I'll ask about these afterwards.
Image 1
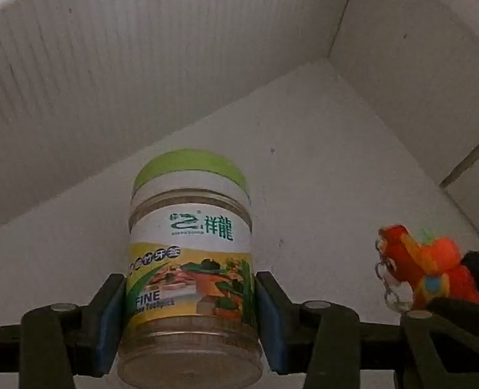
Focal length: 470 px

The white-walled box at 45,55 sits 13.1 cm from the camera.
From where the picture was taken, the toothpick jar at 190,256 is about 13.3 cm away.
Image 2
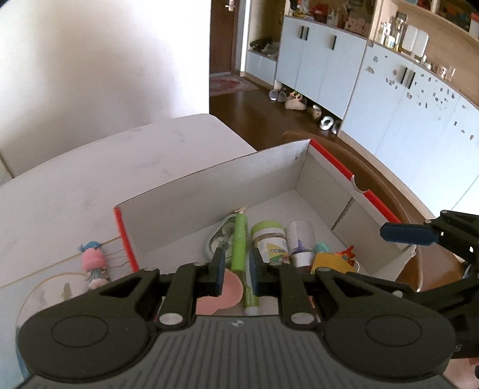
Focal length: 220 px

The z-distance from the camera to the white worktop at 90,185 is 35.2 cm.
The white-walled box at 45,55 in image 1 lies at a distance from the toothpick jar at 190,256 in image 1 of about 7.6 cm.
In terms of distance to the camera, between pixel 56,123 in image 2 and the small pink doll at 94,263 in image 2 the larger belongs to pixel 56,123 in image 2.
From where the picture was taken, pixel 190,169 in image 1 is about 15.0 cm away.
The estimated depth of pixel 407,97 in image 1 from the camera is 21.7 cm.
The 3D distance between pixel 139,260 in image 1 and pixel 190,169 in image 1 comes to 3.4 cm.
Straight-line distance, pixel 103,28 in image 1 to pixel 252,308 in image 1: 9.8 cm.
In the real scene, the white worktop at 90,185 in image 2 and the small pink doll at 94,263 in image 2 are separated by 18.0 cm, point to point.
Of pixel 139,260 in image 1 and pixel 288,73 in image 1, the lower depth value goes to pixel 139,260 in image 1.
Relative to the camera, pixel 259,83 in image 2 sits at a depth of 245.1 cm.
